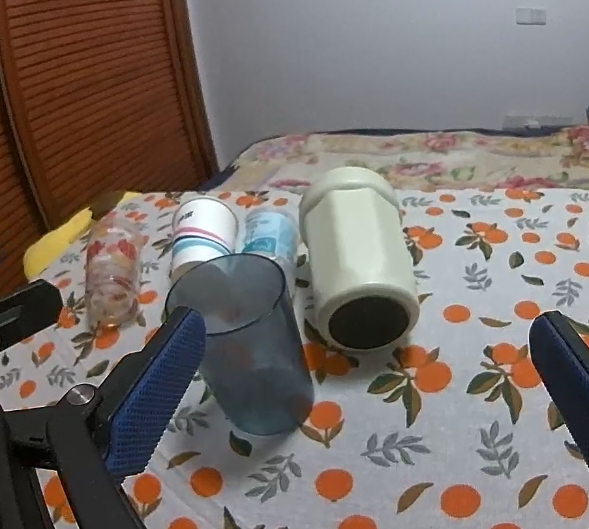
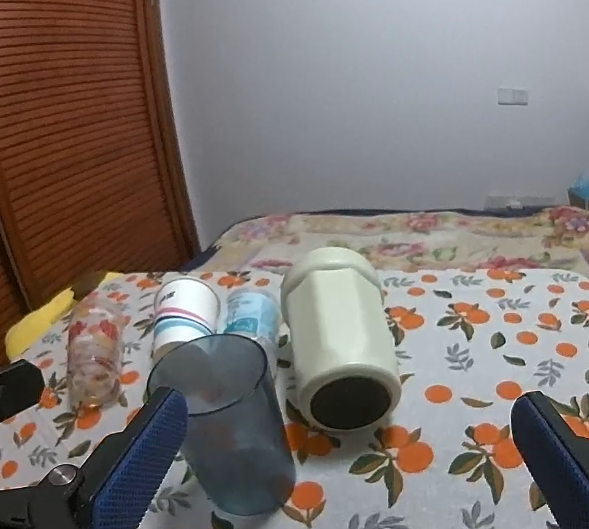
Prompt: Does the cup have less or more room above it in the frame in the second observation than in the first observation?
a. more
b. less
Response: a

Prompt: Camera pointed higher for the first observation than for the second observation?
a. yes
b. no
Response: b

